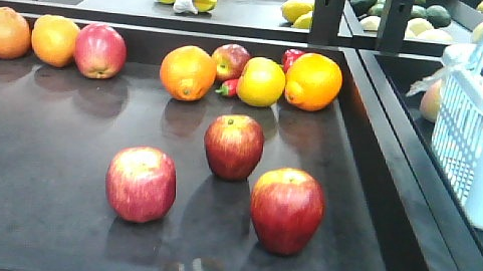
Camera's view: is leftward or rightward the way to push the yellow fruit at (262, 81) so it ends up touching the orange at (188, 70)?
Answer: Leftward
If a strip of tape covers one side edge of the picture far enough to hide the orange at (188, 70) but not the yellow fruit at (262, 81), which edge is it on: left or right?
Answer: Left
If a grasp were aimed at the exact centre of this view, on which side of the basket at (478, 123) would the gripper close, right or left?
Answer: Left
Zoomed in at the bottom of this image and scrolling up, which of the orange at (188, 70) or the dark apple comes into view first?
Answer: The dark apple
